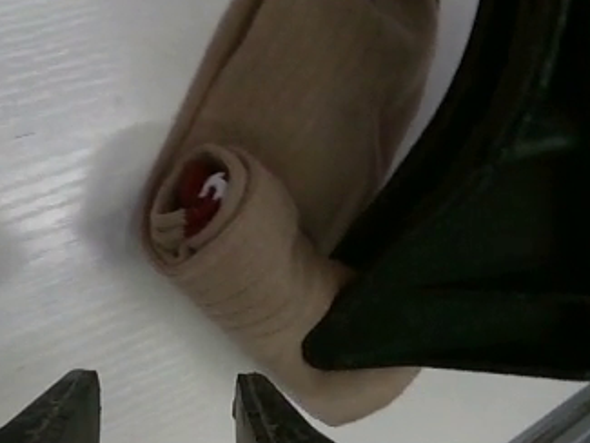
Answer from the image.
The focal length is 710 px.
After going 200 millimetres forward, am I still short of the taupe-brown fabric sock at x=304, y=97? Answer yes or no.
no

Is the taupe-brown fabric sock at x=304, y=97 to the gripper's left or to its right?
right

